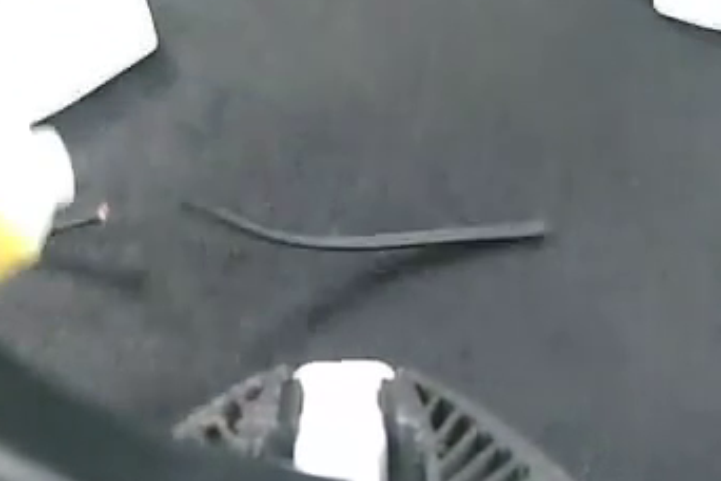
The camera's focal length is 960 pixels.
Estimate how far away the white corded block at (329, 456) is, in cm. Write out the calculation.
Physical size ~ 1.1 cm
Edge pixels: (293, 458), (386, 455)
Size in pixels = sqrt((386 - 293)**2 + (458 - 455)**2) = 93 px
Distance = focal length * physical size / size in pixels = 960 * 1.1 / 93 = 11.4 cm
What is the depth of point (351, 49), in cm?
26.0
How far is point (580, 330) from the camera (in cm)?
23.4
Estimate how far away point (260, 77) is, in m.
0.256
